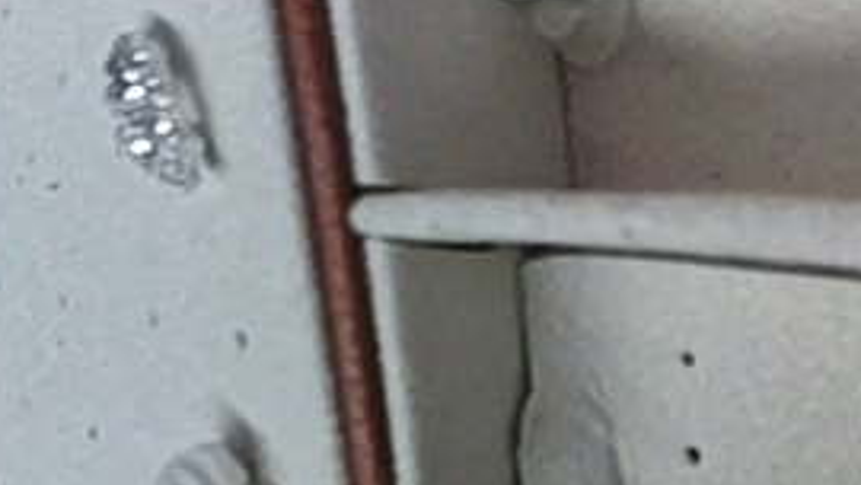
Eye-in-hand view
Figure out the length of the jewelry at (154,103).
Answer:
0.4 inches
